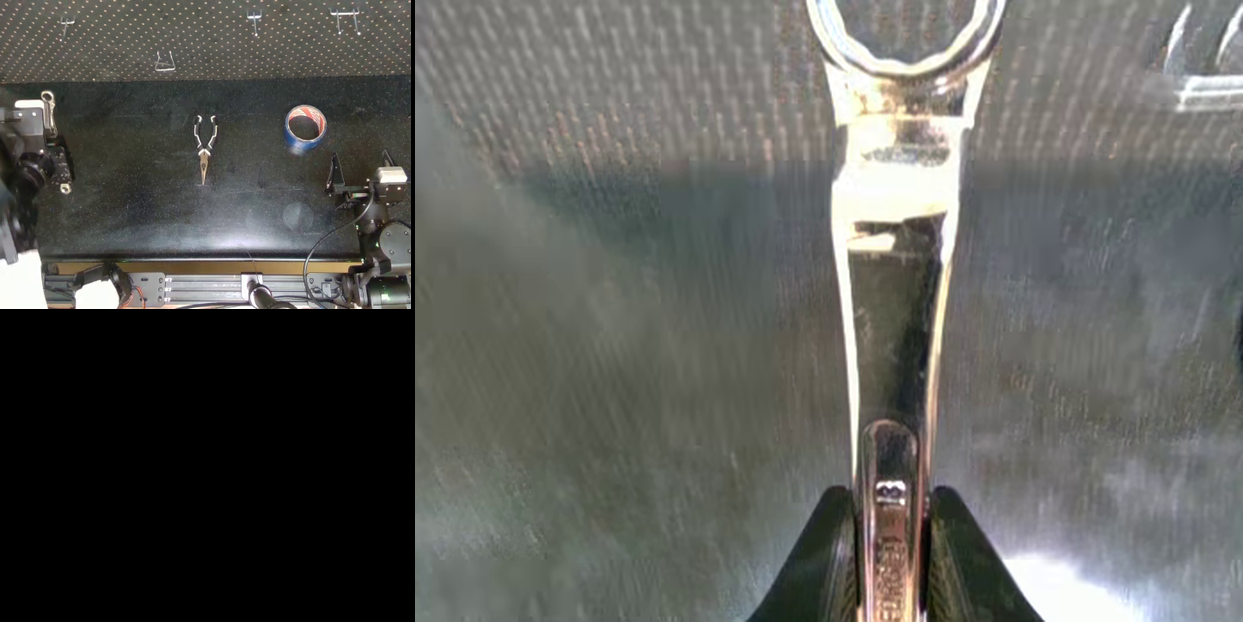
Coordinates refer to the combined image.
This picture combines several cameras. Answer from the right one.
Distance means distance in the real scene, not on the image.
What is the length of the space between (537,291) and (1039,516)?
13.77 inches

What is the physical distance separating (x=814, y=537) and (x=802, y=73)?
0.995 feet

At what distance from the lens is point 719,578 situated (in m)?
0.328

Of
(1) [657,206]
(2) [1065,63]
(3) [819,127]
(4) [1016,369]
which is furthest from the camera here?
(1) [657,206]

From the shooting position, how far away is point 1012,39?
0.297 m

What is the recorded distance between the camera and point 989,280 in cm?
36.7

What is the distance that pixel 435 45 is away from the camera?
33.8cm

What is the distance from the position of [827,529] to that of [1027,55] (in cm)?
30.0

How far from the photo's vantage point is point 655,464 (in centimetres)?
35.4

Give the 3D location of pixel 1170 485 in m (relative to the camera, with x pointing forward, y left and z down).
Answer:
(0.313, -0.195, 0.100)

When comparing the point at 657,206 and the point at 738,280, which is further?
the point at 657,206

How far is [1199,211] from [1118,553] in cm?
22.6

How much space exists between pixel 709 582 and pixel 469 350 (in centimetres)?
21.9

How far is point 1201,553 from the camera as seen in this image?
299mm

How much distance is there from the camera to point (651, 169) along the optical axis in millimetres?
425

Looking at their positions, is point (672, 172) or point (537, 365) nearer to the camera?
point (537, 365)

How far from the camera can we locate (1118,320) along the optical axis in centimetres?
34.8

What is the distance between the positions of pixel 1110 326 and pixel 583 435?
332 mm

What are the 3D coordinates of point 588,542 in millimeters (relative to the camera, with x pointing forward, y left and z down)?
(344, 138, 134)

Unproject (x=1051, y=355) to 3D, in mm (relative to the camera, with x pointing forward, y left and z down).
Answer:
(347, -138, 27)

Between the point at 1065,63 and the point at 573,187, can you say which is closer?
the point at 1065,63

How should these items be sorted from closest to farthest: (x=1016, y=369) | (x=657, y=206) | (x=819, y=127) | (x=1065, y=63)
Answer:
(x=1065, y=63), (x=1016, y=369), (x=819, y=127), (x=657, y=206)

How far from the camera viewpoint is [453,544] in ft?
1.159
